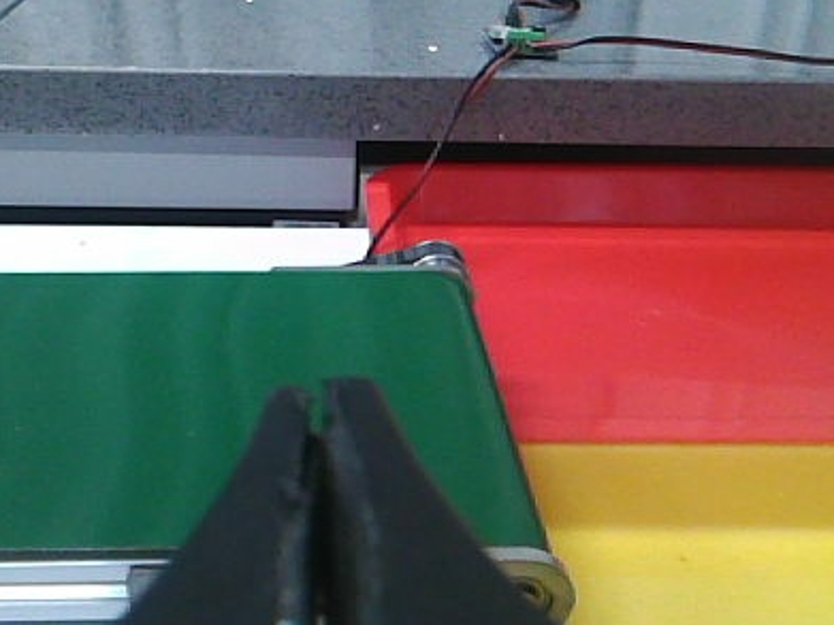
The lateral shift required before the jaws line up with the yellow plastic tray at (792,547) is 16.1cm to the right.
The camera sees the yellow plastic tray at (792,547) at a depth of 36.9cm.
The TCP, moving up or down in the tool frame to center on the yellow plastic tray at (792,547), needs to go 17.9cm down.
